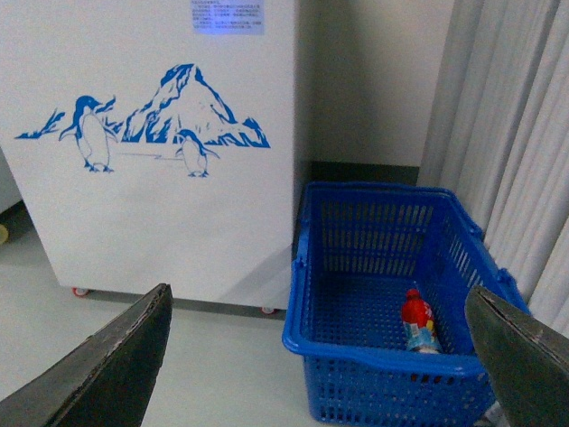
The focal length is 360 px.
Input: Estimate the distance that separates the surface at (317,378) and the drink at (417,321). Answer in centimeters. A rough figure will do. Don't use digits.
Output: thirty centimetres
Input: Could you estimate how far the drink at (417,321) is from the camera, in centimeters? A rough figure will do. Don't use digits.
Output: seventy-two centimetres
Input: How far away does the surface at (47,139) sit from the point where this was shot, in centimeters? A rough figure will do. Don't use digits.
Output: sixty centimetres
Input: Which is further off, the surface at (296,26) or the surface at (265,184)?
Output: the surface at (265,184)
